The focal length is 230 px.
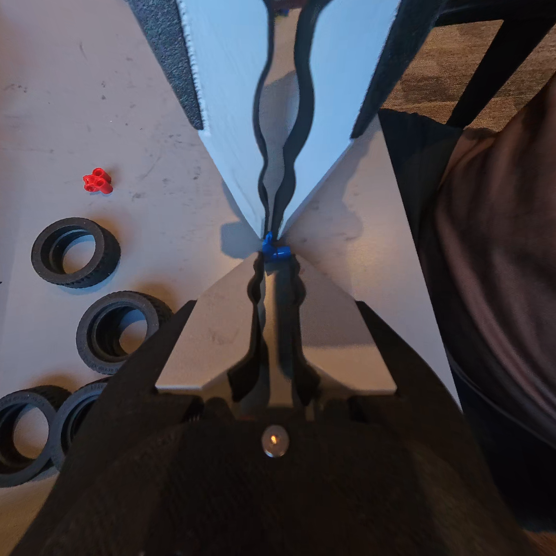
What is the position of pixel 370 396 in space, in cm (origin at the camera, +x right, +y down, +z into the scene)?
(2.5, 3.2, 6.3)

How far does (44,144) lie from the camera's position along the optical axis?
17.0cm

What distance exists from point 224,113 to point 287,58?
172mm

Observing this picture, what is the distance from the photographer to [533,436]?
219mm

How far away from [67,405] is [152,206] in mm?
122

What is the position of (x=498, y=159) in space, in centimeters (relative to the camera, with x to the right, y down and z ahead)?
(18.4, -9.9, 19.5)

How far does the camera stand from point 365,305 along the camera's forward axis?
92 millimetres

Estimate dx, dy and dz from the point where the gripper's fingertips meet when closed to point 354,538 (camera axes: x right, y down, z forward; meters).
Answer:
(0.013, 0.058, -0.114)

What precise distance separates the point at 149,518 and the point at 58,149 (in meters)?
0.232

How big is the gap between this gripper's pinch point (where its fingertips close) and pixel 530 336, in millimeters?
182

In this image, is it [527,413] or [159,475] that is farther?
[527,413]

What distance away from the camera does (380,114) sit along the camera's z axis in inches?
11.59

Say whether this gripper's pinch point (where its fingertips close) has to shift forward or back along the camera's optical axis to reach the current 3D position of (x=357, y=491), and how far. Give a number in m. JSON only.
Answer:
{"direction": "back", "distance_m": 0.109}

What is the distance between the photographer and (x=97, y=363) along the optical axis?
0.380ft

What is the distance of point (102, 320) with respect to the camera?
126 millimetres

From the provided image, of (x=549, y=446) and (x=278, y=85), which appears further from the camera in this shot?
(x=549, y=446)

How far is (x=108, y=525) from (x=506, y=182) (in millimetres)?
275

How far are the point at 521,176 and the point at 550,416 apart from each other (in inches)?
7.04

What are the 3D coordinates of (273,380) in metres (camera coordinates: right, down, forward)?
(-0.002, 0.061, 0.138)

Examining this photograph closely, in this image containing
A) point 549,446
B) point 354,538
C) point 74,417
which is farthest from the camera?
point 549,446

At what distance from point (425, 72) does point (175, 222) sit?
152.3 cm

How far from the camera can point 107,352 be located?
4.84 inches

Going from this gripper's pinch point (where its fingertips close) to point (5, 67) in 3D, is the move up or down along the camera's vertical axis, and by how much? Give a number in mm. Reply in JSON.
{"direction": "up", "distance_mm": 152}

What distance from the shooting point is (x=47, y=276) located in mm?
133

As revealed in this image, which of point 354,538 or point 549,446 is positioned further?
point 549,446

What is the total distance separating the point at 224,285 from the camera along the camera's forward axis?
0.103 meters

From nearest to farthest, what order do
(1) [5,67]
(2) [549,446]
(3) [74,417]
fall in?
(3) [74,417]
(1) [5,67]
(2) [549,446]
